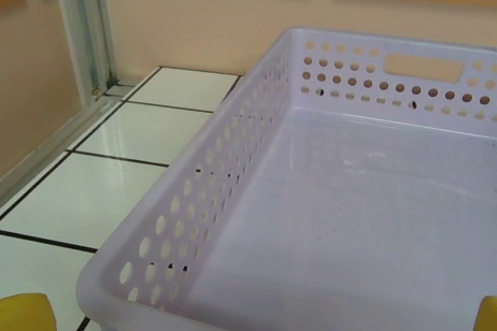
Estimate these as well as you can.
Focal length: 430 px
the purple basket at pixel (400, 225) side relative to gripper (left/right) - Right
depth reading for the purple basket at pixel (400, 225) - 29.3 centimeters
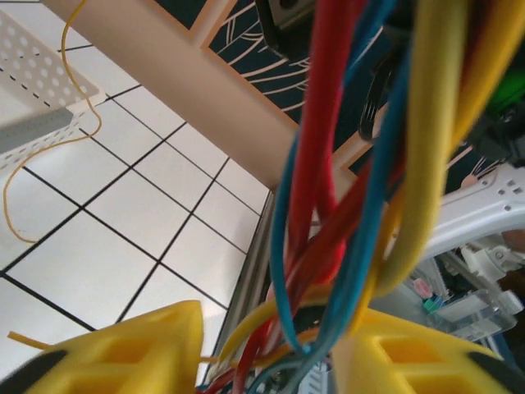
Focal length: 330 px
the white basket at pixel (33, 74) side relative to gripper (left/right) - Left
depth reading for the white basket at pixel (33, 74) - 36.2 centimeters
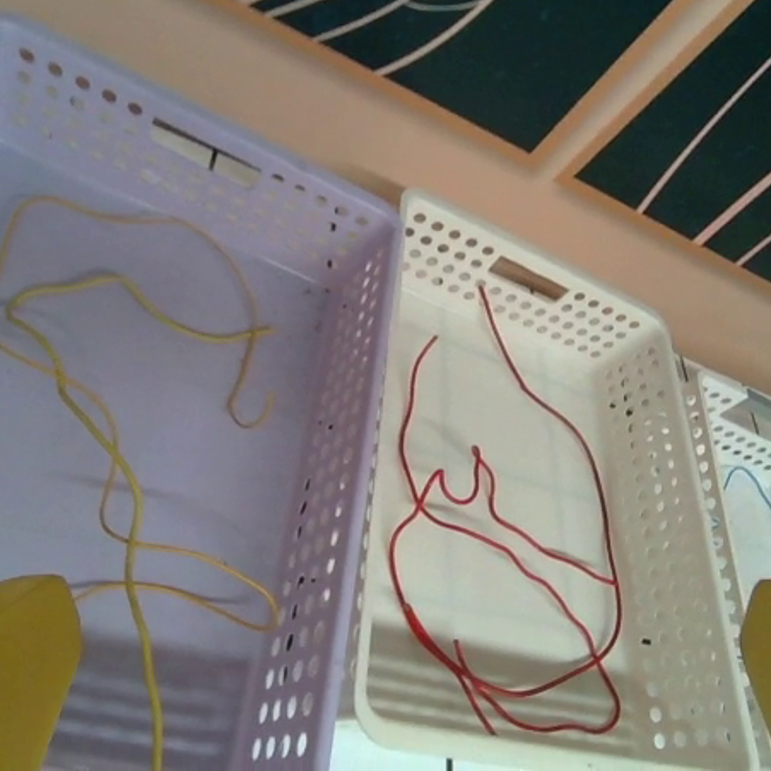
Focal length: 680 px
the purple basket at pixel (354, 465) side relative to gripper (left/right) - Left
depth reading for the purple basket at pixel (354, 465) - 33.6 centimeters
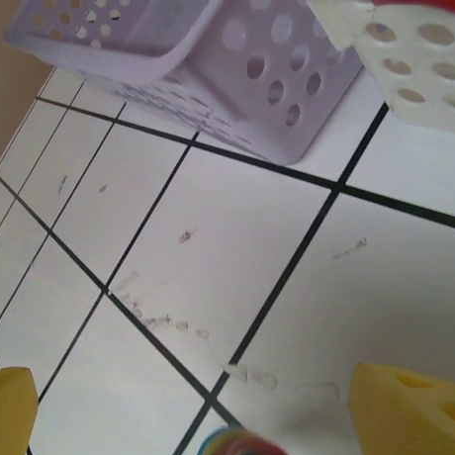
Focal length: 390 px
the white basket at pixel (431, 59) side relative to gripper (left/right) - Right
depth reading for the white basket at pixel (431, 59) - 10.0 centimeters
